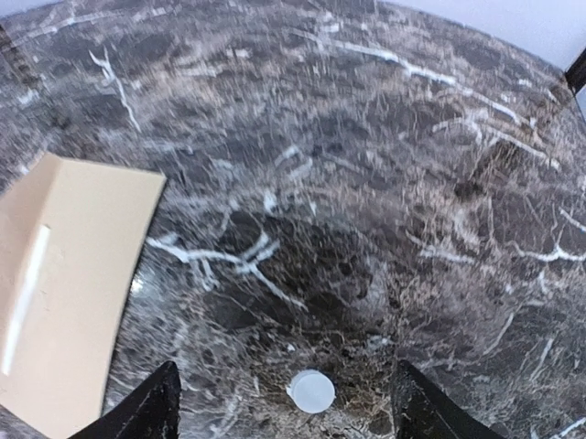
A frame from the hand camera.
Does the tan envelope have to be shifted right or left in the frame to come in line with the gripper?
a) right
b) left
a
Gripper needs clearance from the small white cap seen at column 312, row 390. Right or left?
a) left
b) right
a
Is the white strip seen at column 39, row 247 situated farther than 52 cm from the tips of the gripper's fingers, straight-line?
a) No
b) Yes
a
For the gripper to move toward the small white cap seen at column 312, row 390, is the correct image-space direction up or down?
a) down
b) up
a
vertically in the picture, does the tan envelope go down or up to reach the small white cap seen at column 312, row 390?
a) up
b) down
b
fingertips past the tan envelope after moving the gripper 8 cm forward?
a) Yes
b) No
b
